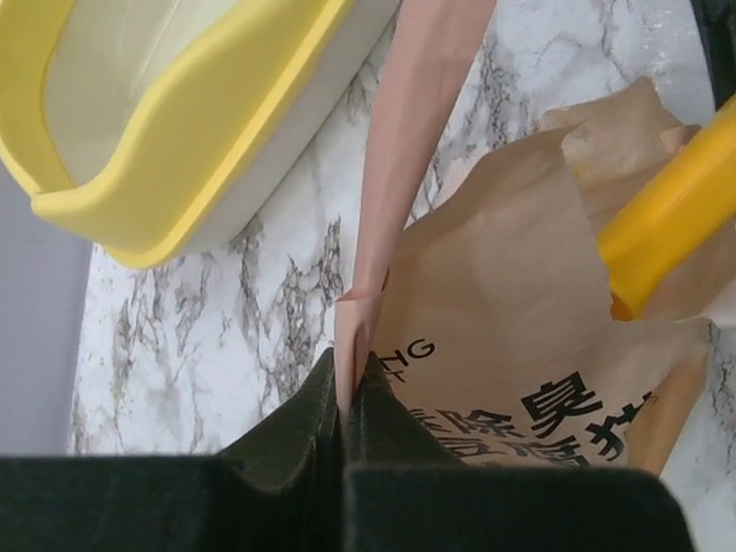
Query: When you look at this picture and think about how far things are from the camera, which would you say is nearer, pixel [78, 324] or pixel [733, 455]?
Result: Pixel [733, 455].
Query: Which sits further from the lens, pixel [111, 119] or pixel [50, 176]?
Result: Pixel [111, 119].
Query: how far away is pixel [248, 265] from the camera in this shot
(in inches)
Result: 19.4 inches.
Query: Pick the farther one: pixel [205, 64] or pixel [728, 313].
Result: Pixel [205, 64].
Query: What is the Euclidean distance between pixel [733, 455] and pixel [50, 176]? (in inches)
Result: 20.4 inches.
